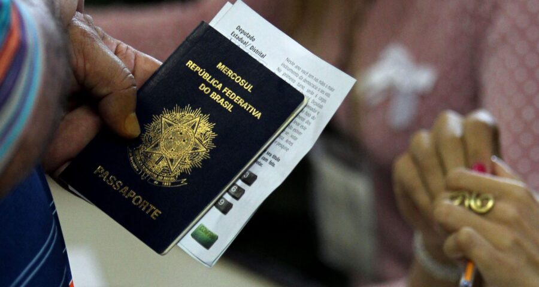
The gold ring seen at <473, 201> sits 24 inches from the camera.
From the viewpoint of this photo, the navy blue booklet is 19 inches away.
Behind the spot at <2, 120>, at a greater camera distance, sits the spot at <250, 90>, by 5 inches.
